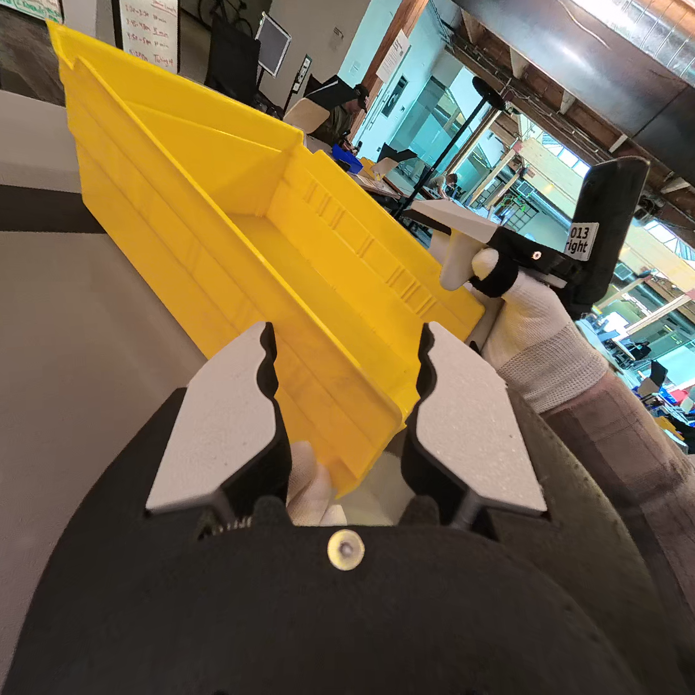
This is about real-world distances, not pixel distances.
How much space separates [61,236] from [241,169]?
172mm

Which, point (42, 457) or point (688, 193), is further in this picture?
point (688, 193)

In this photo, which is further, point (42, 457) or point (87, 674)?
point (42, 457)

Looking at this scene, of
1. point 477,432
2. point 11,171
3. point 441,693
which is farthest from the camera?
point 11,171

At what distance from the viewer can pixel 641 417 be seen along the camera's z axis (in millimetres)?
248

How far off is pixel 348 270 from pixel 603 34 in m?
4.131

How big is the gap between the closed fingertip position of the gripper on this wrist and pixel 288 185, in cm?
27.7

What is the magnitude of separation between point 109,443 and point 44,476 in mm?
23

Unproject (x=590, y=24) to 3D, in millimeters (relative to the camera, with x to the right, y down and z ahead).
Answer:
(2140, -2843, 2563)

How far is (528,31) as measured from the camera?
281.9 centimetres

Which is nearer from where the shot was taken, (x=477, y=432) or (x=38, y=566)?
(x=477, y=432)

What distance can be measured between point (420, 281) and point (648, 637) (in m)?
0.278

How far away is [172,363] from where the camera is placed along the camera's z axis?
0.183m

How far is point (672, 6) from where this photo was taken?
2.020 m

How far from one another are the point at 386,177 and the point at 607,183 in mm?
4296

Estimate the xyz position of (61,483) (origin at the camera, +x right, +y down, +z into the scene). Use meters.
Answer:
(-0.121, 0.058, 0.123)

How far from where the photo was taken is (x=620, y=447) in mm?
249

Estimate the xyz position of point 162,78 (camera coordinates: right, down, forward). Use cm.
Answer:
(-13.3, -19.3, 20.9)

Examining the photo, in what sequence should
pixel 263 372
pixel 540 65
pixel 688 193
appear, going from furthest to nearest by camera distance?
1. pixel 688 193
2. pixel 540 65
3. pixel 263 372

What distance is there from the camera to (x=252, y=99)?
248.7cm

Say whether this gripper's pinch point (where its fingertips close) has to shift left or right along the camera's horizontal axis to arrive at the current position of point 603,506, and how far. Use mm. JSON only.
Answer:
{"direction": "right", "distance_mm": 52}

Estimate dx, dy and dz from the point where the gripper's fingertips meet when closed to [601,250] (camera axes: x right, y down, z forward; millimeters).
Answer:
(210, -70, 99)

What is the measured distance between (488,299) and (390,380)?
0.120 m

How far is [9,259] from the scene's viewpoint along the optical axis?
168 mm

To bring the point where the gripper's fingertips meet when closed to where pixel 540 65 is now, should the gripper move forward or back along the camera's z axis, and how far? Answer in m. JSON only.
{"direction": "forward", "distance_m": 2.711}

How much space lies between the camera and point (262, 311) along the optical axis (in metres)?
0.143

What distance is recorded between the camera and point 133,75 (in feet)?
0.642
